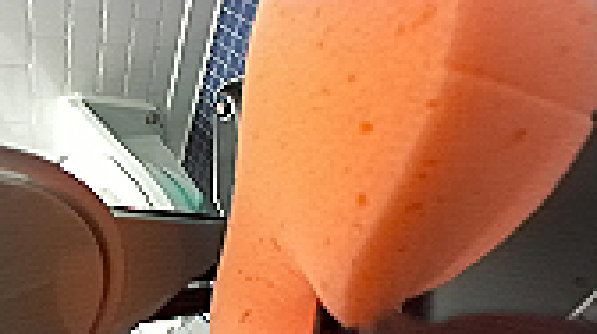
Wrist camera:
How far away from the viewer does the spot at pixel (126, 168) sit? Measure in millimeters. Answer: Around 715 mm
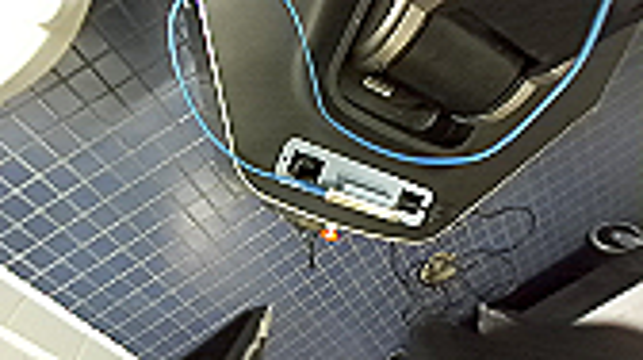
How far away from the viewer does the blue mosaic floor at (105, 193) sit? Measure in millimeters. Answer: Around 680 mm
